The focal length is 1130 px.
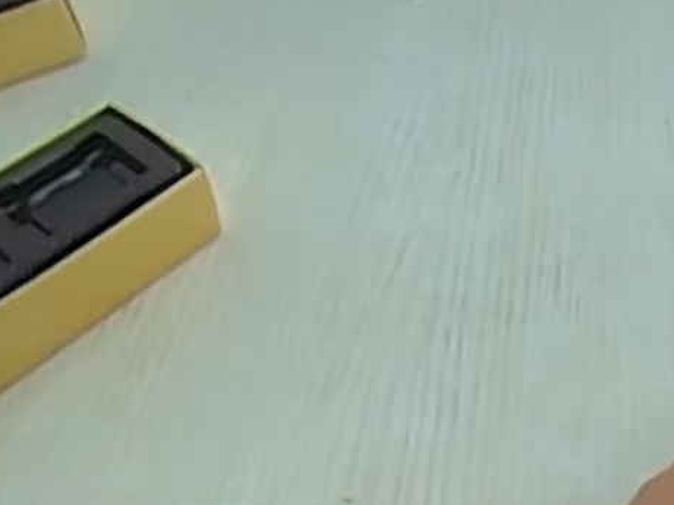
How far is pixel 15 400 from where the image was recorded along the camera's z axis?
0.362 meters

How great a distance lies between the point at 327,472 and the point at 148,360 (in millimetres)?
72

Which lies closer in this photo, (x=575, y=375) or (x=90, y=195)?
(x=575, y=375)

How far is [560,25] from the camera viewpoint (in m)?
0.440

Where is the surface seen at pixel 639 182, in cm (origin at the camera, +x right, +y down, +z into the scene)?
(10.3, -2.4, 37.4)

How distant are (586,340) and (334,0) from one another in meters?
0.212

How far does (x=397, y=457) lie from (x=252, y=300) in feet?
0.261

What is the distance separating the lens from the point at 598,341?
0.334 meters

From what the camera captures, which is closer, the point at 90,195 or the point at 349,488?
the point at 349,488

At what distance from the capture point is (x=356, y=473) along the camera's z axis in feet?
1.053

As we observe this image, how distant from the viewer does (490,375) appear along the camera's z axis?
33.3 cm

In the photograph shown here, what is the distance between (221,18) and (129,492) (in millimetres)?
228

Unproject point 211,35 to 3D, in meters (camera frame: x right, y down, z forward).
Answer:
(-0.052, -0.091, 0.478)

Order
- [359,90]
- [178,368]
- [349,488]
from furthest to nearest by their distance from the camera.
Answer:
1. [359,90]
2. [178,368]
3. [349,488]

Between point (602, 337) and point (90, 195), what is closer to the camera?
point (602, 337)

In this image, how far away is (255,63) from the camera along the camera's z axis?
45.7cm

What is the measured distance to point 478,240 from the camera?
374 mm

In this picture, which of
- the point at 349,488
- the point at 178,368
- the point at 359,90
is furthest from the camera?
the point at 359,90

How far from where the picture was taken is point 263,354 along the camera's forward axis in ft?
1.169

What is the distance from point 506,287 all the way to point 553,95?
3.74 inches

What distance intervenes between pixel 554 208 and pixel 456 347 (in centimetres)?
6.4

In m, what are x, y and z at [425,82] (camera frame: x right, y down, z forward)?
(0.034, -0.065, 0.426)

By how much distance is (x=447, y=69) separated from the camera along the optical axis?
428 mm
